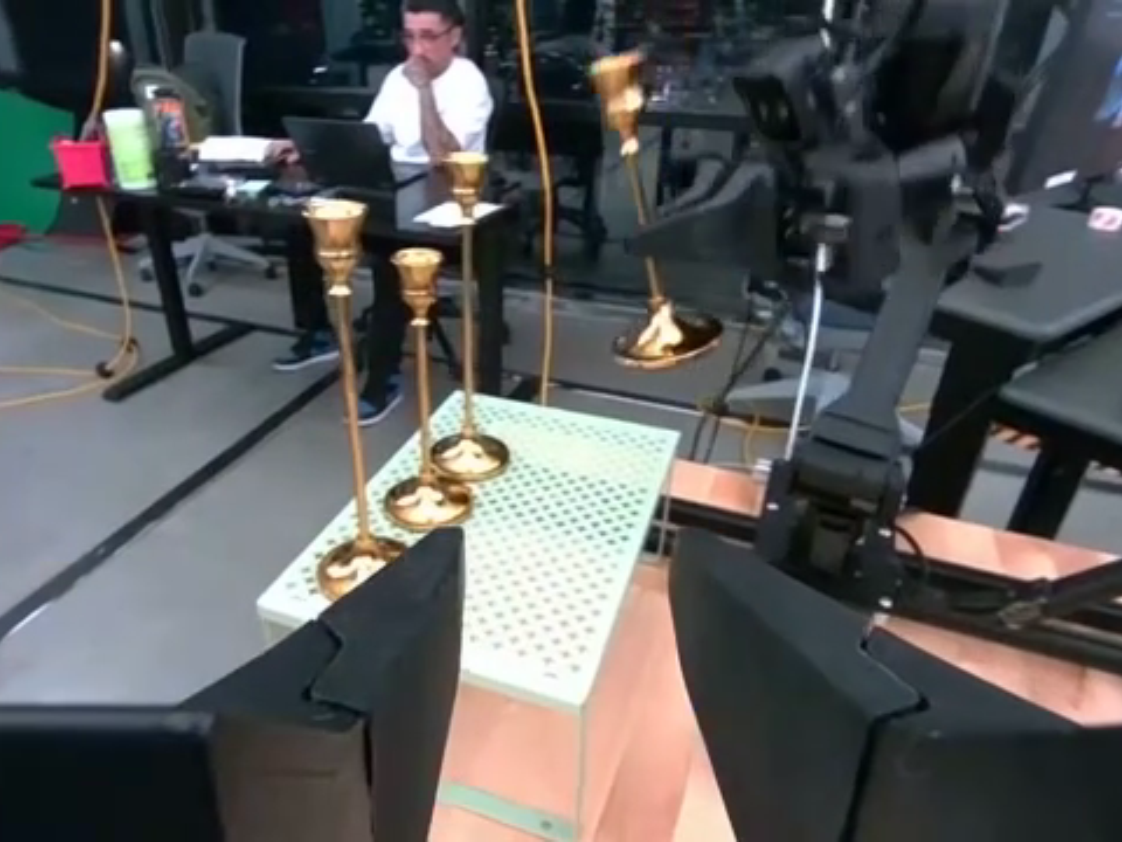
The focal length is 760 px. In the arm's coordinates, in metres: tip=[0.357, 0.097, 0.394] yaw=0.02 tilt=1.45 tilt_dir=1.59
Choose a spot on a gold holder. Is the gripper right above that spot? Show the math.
Gold holder: at (361, 550)
Going straight down, the gripper lands: below the picture
Offset right in the picture ≈ -0.093 m
Offset up in the picture ≈ 0.321 m
Picture right, in the arm's axes = (cos(yaw), sin(yaw)) = (cos(0.02), sin(0.02)) = (1.000, 0.020)
Picture up, in the arm's axes = (-sin(yaw), cos(yaw)) = (-0.020, 1.000)
Move = offset right · picture right + offset up · picture up = -0.093 · (1.000, 0.020) + 0.321 · (-0.020, 1.000) = (-0.099, 0.319) m
Goal = tip + move = (0.357, 0.097) + (-0.099, 0.319) = (0.258, 0.416) m
Length of the move = √((-0.099)² + 0.319²) = 0.334 m
Lined up (within 0.02 m)? 0.334 ≥ 0.02, so no
